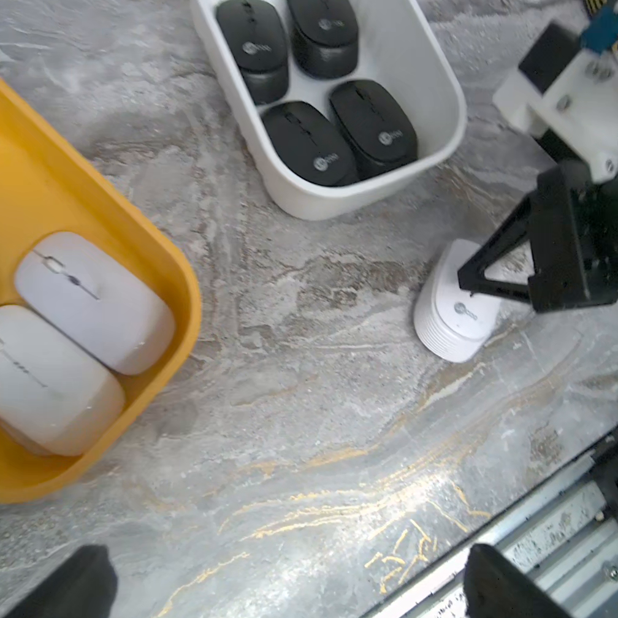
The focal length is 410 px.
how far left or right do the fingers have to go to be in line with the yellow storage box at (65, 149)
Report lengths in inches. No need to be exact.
Left: 5 inches.
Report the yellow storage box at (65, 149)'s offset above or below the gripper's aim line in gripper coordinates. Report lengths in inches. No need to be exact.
Up: 3 inches.
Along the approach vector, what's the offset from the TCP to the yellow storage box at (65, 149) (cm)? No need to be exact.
21 centimetres.
